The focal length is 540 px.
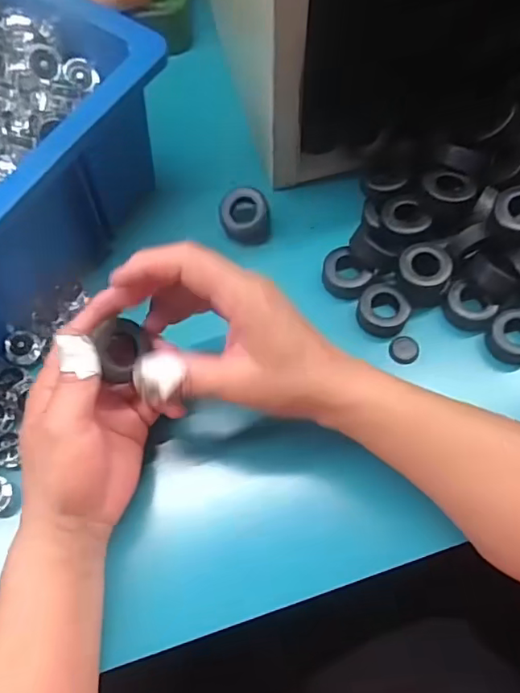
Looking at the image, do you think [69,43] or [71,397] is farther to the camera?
[69,43]

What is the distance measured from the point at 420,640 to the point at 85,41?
1.828 feet

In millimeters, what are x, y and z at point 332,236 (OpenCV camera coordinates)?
(57, -83, 452)

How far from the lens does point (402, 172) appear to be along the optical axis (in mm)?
454

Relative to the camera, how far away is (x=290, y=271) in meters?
0.448

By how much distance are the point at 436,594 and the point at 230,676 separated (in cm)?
22.5

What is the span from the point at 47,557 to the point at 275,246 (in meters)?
0.290

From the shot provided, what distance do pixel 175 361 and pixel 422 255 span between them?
8.30 inches

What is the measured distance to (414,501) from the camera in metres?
0.331

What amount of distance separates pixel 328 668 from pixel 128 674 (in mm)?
200

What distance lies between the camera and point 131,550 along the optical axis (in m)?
0.355

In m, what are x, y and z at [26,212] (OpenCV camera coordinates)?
(-0.143, -0.079, 0.348)

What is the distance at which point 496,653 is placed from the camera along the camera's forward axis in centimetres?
42.1

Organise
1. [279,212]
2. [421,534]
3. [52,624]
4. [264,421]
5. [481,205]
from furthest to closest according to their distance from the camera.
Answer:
[279,212] > [481,205] > [264,421] > [421,534] > [52,624]

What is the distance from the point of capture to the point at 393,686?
0.458m

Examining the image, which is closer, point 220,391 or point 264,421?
point 220,391

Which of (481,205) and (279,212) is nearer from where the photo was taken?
(481,205)

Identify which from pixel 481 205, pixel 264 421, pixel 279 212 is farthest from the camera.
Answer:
pixel 279 212

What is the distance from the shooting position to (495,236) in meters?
0.413

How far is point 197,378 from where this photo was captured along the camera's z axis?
11.86 inches

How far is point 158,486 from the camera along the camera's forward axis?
370 millimetres

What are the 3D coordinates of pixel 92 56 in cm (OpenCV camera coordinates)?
(-12.3, -20.6, 43.5)

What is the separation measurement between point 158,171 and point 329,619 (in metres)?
0.493
